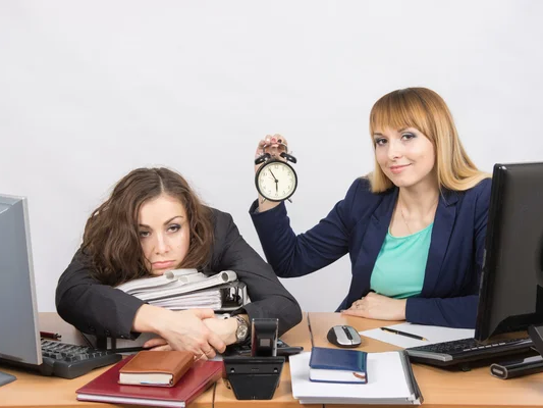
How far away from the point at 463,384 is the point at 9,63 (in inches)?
128

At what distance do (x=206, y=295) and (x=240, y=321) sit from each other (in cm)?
14

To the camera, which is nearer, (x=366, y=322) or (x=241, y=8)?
(x=366, y=322)

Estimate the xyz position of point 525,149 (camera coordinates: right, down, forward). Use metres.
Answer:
(1.53, -0.33, 4.18)

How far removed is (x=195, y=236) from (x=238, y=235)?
8.5 inches

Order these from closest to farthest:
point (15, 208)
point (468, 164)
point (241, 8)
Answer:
point (15, 208) < point (468, 164) < point (241, 8)

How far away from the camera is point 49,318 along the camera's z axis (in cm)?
259

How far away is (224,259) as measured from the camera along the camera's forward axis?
2.44 meters

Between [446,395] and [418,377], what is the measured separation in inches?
5.6

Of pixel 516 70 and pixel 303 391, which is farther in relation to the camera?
pixel 516 70

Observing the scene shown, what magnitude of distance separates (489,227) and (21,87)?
3187 mm

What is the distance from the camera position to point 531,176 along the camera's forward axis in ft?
5.39

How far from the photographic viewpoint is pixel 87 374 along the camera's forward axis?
1887mm

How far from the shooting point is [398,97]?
2.74 meters

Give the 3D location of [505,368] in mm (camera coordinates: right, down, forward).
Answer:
(624, 438, 1843)

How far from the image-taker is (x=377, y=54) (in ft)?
13.4

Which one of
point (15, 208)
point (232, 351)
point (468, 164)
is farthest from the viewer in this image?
point (468, 164)

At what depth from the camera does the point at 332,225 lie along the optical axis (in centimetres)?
301

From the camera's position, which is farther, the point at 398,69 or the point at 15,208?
the point at 398,69

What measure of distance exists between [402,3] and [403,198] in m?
1.70

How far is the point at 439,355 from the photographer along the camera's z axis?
1.89m

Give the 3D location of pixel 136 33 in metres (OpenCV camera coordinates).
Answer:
(-0.79, -1.00, 4.03)

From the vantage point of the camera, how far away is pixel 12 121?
407cm
